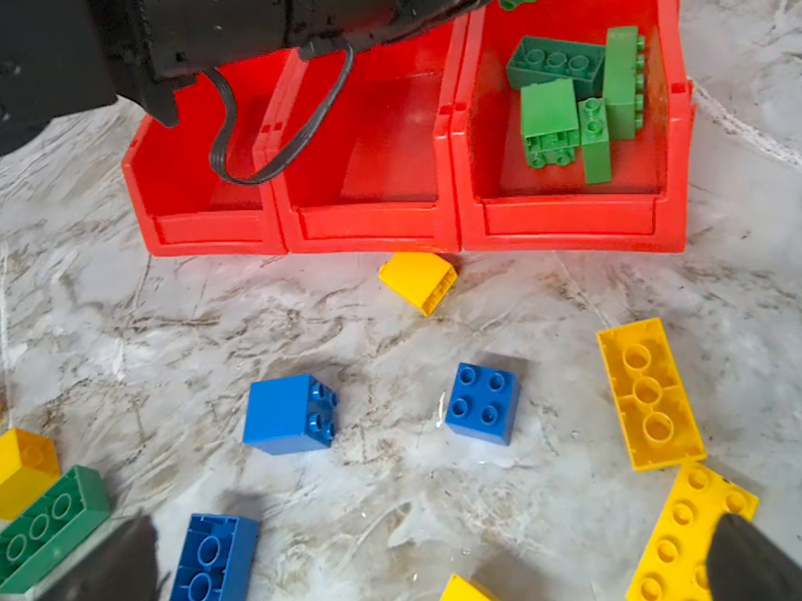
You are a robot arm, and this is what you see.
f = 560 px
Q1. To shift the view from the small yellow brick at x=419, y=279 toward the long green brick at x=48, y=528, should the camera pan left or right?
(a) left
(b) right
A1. (a)

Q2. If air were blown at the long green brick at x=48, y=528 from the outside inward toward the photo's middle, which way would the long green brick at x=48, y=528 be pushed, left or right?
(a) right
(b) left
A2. (a)

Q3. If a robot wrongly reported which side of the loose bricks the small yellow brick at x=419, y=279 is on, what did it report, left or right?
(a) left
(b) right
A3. (a)

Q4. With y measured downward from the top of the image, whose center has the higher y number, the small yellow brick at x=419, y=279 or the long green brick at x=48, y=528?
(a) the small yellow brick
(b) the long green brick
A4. (b)

